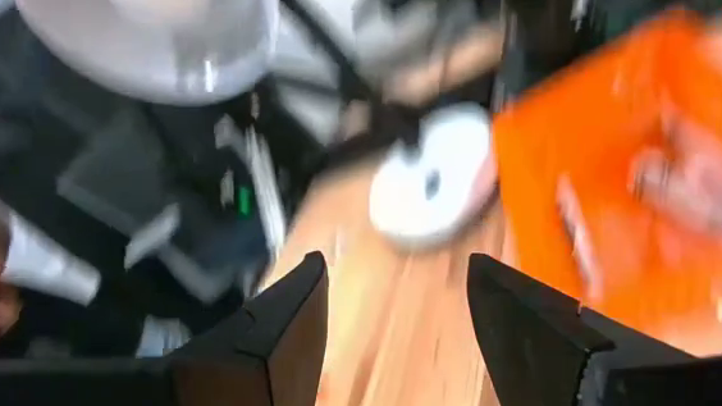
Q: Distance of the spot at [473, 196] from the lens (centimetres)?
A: Looks like 30.4 centimetres.
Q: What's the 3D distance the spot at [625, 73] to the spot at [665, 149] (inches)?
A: Roughly 1.9 inches in a straight line.
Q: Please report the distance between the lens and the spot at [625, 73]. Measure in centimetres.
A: Somewhere near 23.6 centimetres.
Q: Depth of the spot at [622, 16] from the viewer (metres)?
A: Its depth is about 0.295 metres.
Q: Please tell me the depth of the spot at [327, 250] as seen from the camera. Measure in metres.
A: Roughly 0.442 metres from the viewpoint.
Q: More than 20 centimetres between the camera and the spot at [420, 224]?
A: yes
